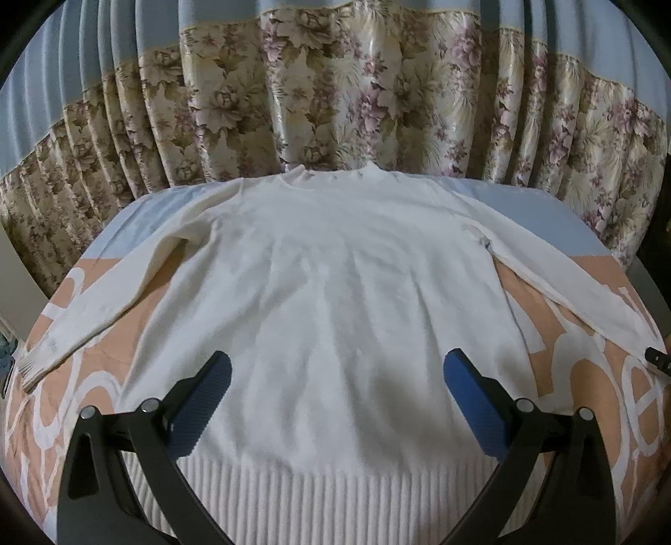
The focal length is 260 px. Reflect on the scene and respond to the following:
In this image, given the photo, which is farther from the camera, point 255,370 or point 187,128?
point 187,128

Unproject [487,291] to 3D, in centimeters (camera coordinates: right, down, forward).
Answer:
(15.4, 1.6, 23.0)

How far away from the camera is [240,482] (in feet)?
0.405

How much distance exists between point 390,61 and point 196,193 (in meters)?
0.485

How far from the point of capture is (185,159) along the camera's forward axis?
0.626 meters

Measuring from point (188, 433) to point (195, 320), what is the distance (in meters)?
0.178

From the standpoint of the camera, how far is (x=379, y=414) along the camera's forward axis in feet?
0.519

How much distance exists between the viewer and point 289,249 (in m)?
0.291

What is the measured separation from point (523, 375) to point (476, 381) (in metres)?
0.136

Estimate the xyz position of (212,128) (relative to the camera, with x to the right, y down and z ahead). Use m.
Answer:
(-0.304, -0.363, 0.510)

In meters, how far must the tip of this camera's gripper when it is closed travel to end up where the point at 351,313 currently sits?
0.092

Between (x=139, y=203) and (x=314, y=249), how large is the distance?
17.27 inches

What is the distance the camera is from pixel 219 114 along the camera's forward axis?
50.5cm

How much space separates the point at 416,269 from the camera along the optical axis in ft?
0.845

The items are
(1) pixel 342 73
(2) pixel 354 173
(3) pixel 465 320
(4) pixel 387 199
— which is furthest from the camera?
(1) pixel 342 73

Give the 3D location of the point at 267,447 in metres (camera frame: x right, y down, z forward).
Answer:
(-0.047, 0.117, 0.143)

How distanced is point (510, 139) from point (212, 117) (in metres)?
0.735

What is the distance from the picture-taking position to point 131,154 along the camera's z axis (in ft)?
1.760

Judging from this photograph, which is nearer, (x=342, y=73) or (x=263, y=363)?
(x=263, y=363)

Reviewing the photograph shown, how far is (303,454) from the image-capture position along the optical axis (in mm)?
141

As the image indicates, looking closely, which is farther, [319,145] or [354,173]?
[319,145]

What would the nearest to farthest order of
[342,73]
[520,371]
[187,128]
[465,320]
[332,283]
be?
[520,371]
[465,320]
[332,283]
[342,73]
[187,128]

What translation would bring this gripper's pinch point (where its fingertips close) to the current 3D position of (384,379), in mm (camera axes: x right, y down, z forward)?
(36, 42, 46)

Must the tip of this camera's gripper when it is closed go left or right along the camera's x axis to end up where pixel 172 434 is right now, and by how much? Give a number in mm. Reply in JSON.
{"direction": "left", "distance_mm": 50}

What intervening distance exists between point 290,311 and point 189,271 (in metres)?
0.138

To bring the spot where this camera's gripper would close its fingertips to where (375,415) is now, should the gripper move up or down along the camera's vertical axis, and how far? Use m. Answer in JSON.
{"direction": "down", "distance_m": 0.062}

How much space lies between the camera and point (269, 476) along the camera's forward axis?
12.8cm
